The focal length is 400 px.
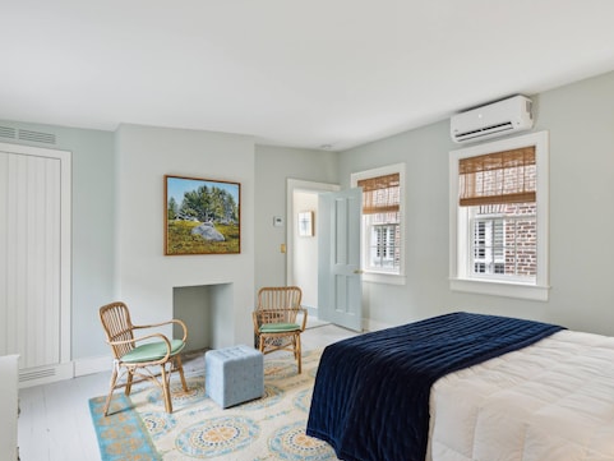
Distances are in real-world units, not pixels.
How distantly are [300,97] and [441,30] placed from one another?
1490mm

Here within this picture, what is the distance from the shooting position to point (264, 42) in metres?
2.63

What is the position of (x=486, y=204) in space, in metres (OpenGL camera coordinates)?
(1.85, 0.26, -3.92)

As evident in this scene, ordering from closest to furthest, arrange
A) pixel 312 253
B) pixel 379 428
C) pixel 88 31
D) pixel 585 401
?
pixel 585 401 < pixel 379 428 < pixel 88 31 < pixel 312 253

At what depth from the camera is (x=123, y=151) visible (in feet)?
14.0

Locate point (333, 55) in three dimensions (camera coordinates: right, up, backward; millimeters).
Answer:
(196, 1207, -2785)

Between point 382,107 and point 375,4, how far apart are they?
5.79 ft

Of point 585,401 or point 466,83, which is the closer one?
point 585,401

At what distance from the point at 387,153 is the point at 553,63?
2406mm

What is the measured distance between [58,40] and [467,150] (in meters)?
3.51

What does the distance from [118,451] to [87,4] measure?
2635mm

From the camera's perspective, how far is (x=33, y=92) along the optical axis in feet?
11.4

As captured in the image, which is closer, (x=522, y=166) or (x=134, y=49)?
(x=134, y=49)

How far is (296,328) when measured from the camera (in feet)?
13.3

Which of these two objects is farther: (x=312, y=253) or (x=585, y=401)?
(x=312, y=253)

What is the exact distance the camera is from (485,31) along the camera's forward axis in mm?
2400

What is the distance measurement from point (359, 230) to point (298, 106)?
2.03 m

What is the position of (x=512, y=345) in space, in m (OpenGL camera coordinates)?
(1.24, -0.69, -2.28)

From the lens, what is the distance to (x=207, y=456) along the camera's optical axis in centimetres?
253

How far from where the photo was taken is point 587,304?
307cm

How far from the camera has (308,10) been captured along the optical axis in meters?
2.25

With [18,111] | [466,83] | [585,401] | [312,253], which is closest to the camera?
[585,401]

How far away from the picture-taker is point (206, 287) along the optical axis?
206 inches
